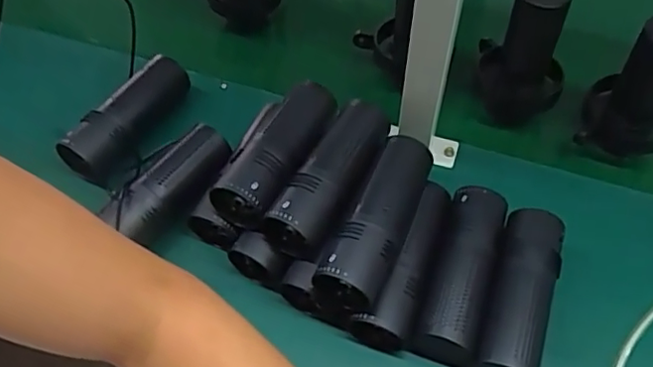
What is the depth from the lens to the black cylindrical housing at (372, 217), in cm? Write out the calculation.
Edge pixels: (415, 140), (332, 312)
Actual size parallel to the image plane: about 17.4 cm
Size in pixels = sqrt((415 - 332)^2 + (312 - 140)^2) = 191 px
Focal length: about 580 px
Depth = focal length * actual size / size in pixels = 580 * 17.4 / 191 = 52.8 cm
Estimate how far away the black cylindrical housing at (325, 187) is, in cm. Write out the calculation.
Edge pixels: (381, 109), (279, 249)
Actual size parallel to the image plane: about 16.5 cm
Size in pixels = sqrt((381 - 279)^2 + (249 - 109)^2) = 173 px
Depth = focal length * actual size / size in pixels = 580 * 16.5 / 173 = 55.3 cm
